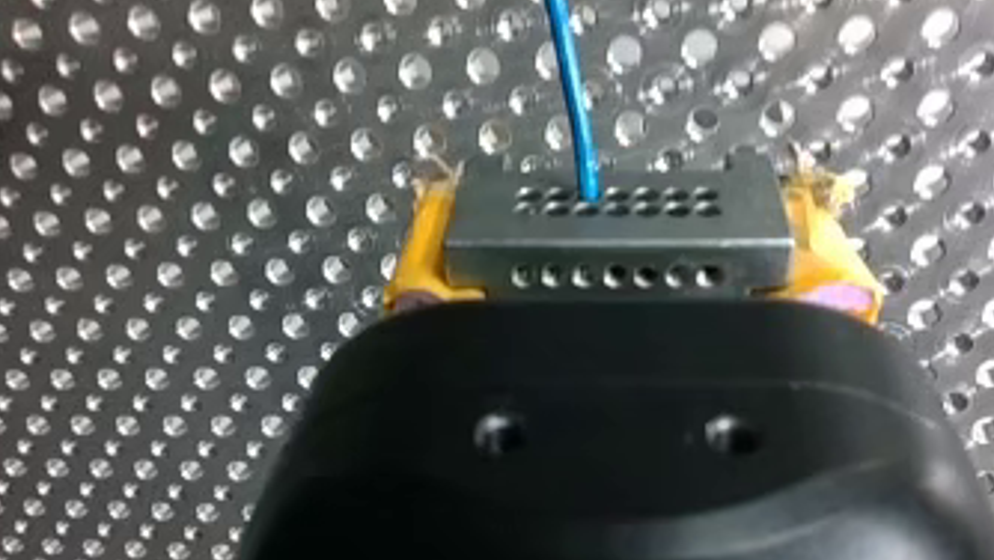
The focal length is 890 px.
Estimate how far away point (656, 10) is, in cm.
23.6
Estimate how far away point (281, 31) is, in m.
0.256
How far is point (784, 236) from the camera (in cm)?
12.0
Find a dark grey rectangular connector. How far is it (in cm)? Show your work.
Position in the image: (685, 233)
Opposite edges: (450, 224), (787, 224)
Span in the image = 787 - 450 = 337 px
Physical span ≈ 4.6 cm
Distance = focal length × physical span / span in the image = 890 × 4.6 / 337 = 12.1 cm
